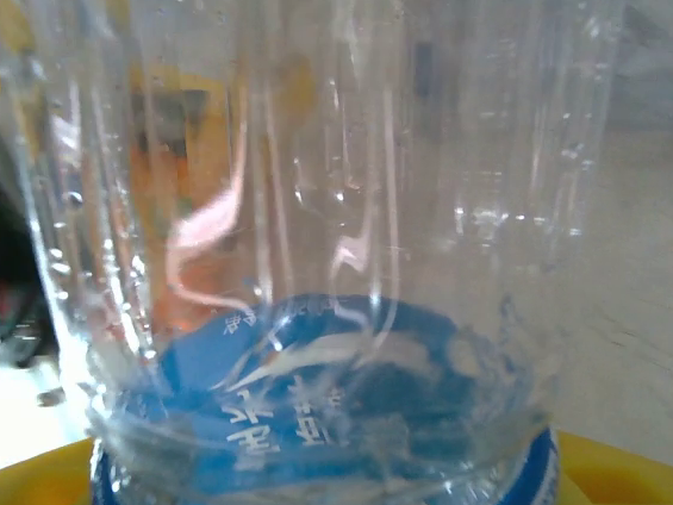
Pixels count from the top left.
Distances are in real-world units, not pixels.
Input: What's the straight distance from the spot at <606, 161> over to the spot at <656, 174>?
Output: 0.6 inches.
Input: So is the spot at <634, 122> further from the camera than 9 inches, would you say? (yes/no)
Output: No.
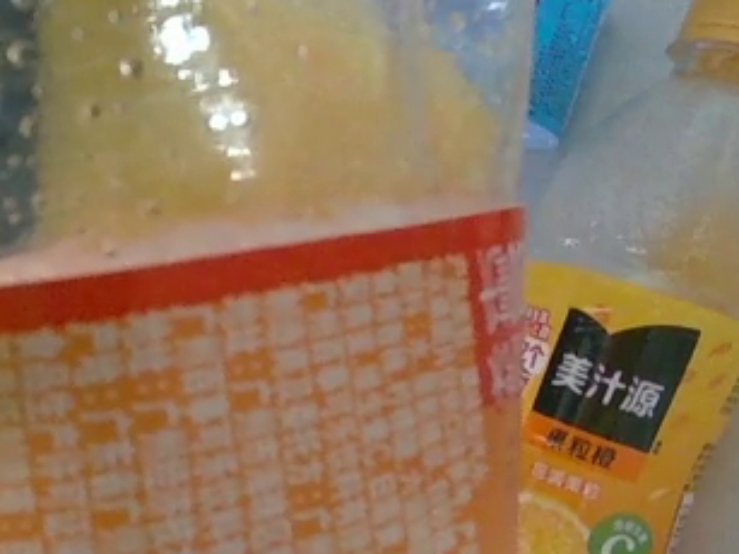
Input: What's the straight distance from the spot at <535, 398> over to the spot at <720, 39>?
Output: 3.9 inches.
Input: So is the spot at <720, 39> further from the camera than 7 inches, would you say? (yes/no)
Output: Yes.
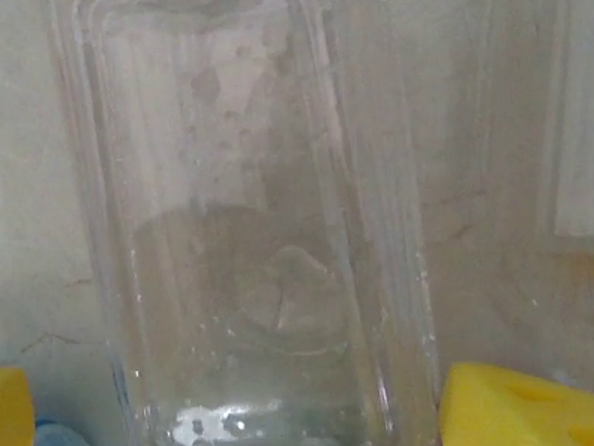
Input: What's the straight distance from the spot at <171, 96> over to the spot at <197, 364>?
Output: 2.7 inches.
Input: So is the spot at <197, 364> further from the camera than 13 inches, would you say? (yes/no)
Output: No.
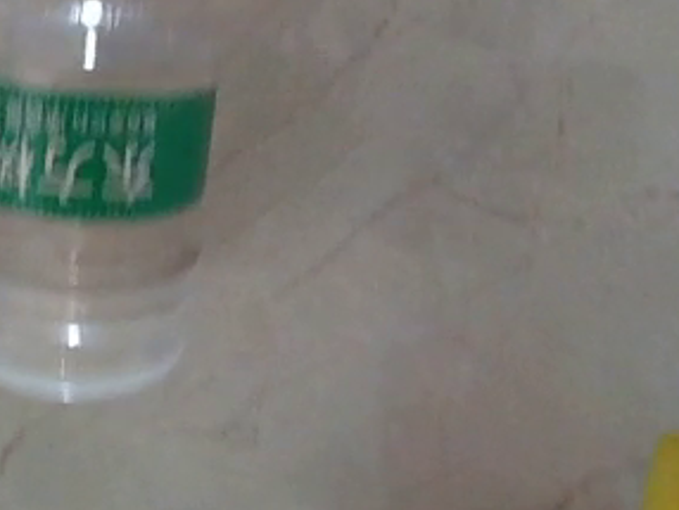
Input: What's the straight distance from the spot at <316, 212> over to the spot at <632, 485>?
Output: 3.1 inches.
Input: So is the spot at <316, 212> further from the camera than 3 inches, would you say? (yes/no)
Output: Yes.
